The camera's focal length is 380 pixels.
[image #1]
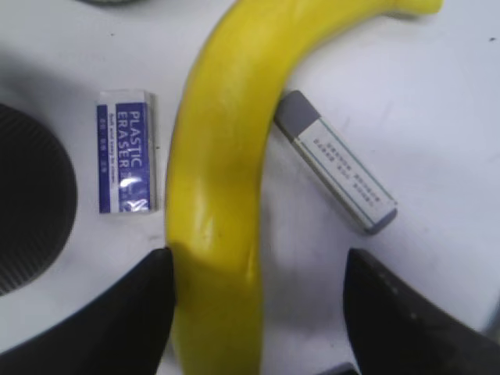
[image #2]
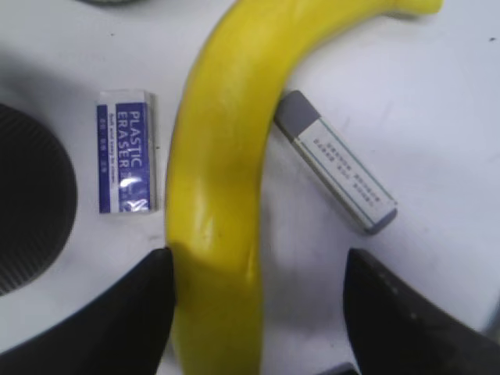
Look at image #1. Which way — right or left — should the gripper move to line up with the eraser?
left
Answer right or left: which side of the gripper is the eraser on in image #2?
left
